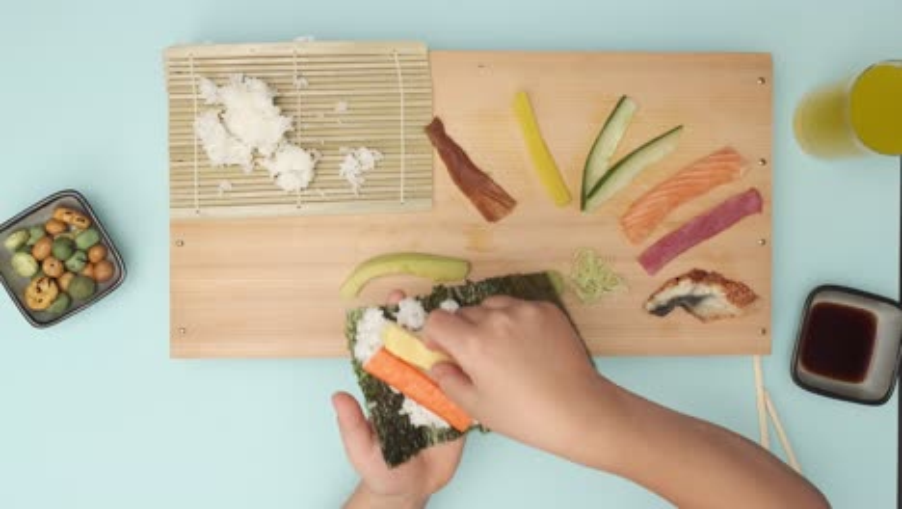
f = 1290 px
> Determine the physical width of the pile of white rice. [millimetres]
78 millimeters
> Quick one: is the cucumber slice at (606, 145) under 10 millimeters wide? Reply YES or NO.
NO
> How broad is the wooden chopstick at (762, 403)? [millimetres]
8 millimeters
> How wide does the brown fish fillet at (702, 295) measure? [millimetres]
46 millimeters
